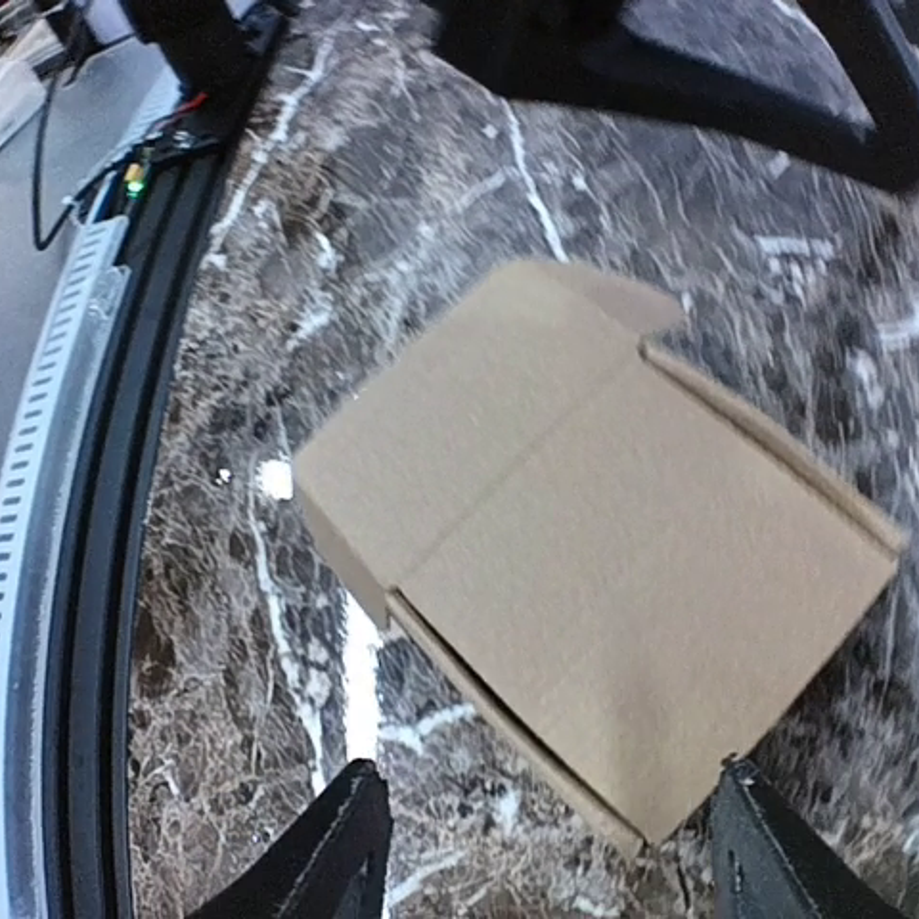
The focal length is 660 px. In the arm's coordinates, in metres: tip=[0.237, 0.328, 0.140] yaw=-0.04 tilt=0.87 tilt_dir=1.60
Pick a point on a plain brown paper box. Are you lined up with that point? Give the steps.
Plain brown paper box: at (627, 563)
Spot straight below the gripper: (578, 772)
Offset right in the image ≈ 0.014 m
Offset up in the image ≈ 0.056 m
Image right, in the arm's axes = (cos(yaw), sin(yaw)) = (cos(-0.04), sin(-0.04)) = (0.999, -0.040)
Image up, in the arm's axes = (-sin(yaw), cos(yaw)) = (0.040, 0.999)
Move = offset right × image right + offset up × image up = 0.014 × (0.999, -0.040) + 0.056 × (0.040, 0.999) = (0.016, 0.055) m
Target = tip + move = (0.237, 0.328) + (0.016, 0.055) = (0.253, 0.383) m
Distance to move = √(0.016² + 0.055²) = 0.057 m
Lined up (within 0.02 m)? 0.057 ≥ 0.02, so no
